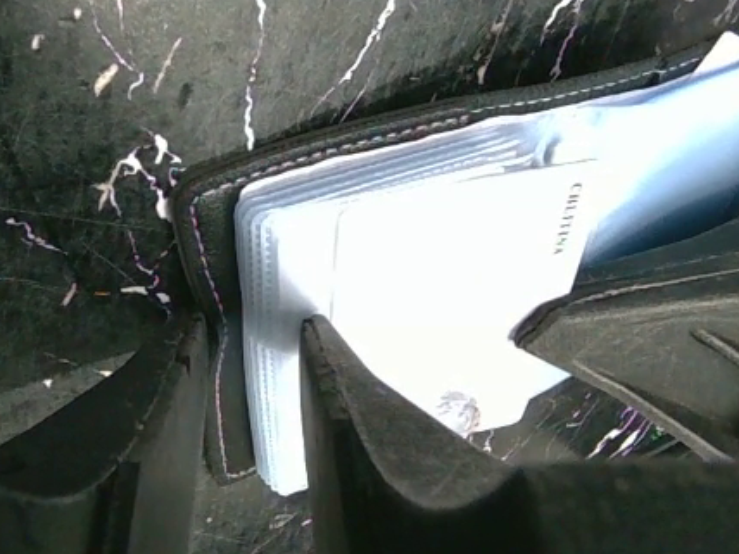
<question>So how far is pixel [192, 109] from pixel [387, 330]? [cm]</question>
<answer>Approx. 6.8 centimeters.</answer>
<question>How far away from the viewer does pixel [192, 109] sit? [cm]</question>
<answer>Approx. 11.4 centimeters.</answer>
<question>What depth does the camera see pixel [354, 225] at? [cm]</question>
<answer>Approx. 13.6 centimeters.</answer>
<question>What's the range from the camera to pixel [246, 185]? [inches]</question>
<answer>Approx. 5.0 inches.</answer>
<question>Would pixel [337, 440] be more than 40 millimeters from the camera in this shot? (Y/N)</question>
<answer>Y.</answer>
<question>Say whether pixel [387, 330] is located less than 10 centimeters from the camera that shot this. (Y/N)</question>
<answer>N.</answer>
